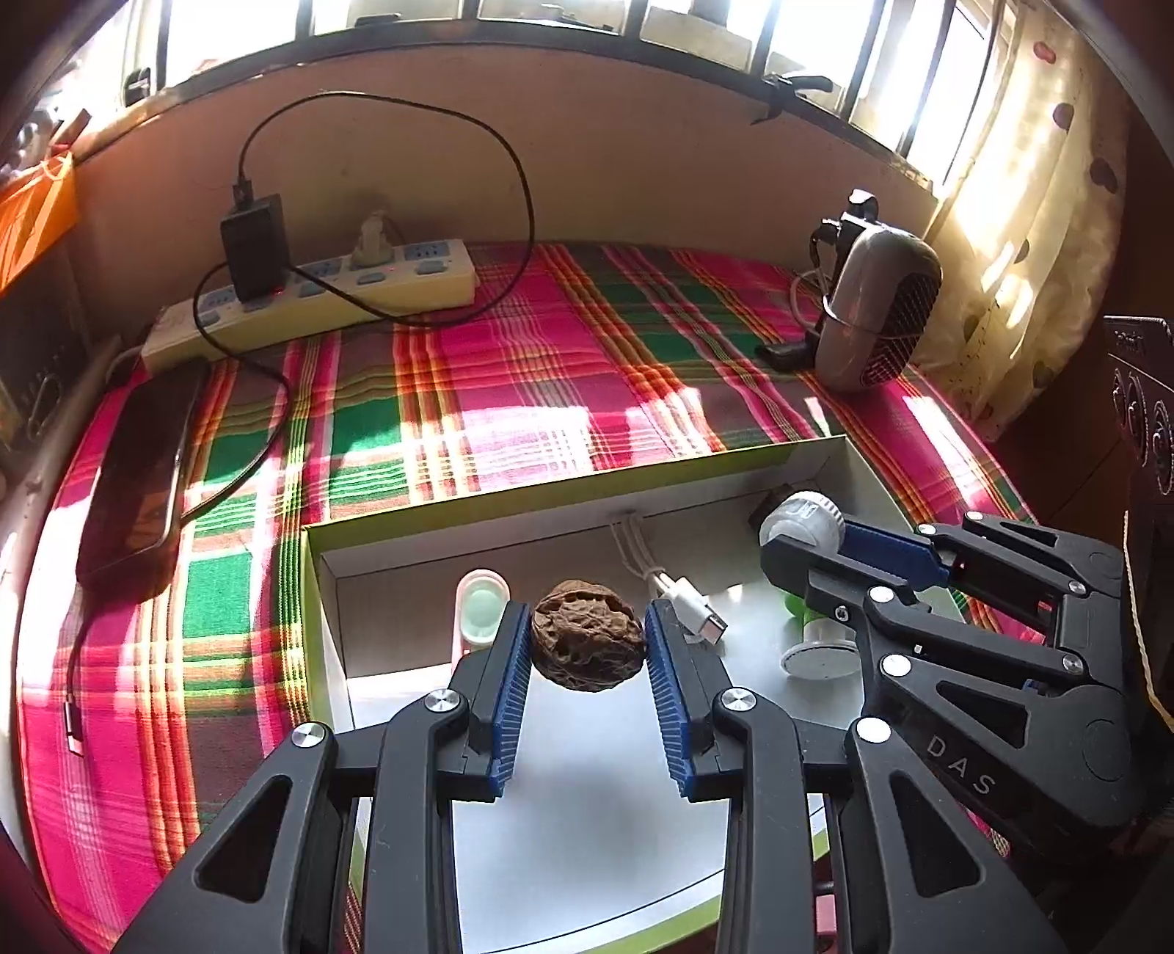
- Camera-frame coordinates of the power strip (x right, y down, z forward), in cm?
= (-10.3, -14.7, 26.0)
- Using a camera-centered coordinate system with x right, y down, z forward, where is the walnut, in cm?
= (0.0, 3.3, 10.4)
